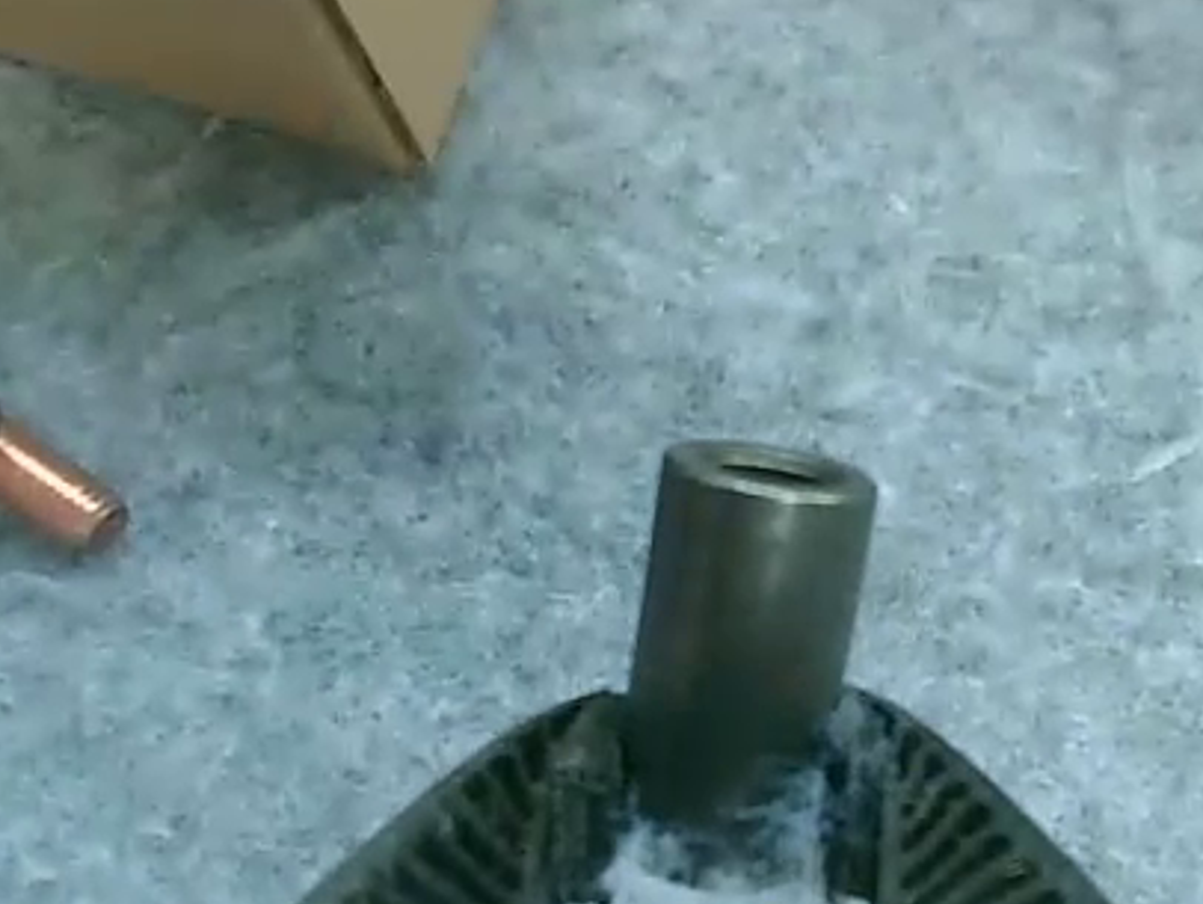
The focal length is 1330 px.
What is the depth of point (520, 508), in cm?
18.4
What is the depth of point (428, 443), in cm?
18.6
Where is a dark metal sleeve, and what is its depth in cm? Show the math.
Location: (762, 532)
Edges: (641, 625), (846, 655)
Apparent size = √((846 − 641)² + (655 − 625)²) = 207 px
Real size ≈ 1.7 cm
Distance from the camera = focal length × real size ÷ apparent size = 1330 × 1.7 ÷ 207 = 10.9 cm
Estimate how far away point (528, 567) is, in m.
0.183
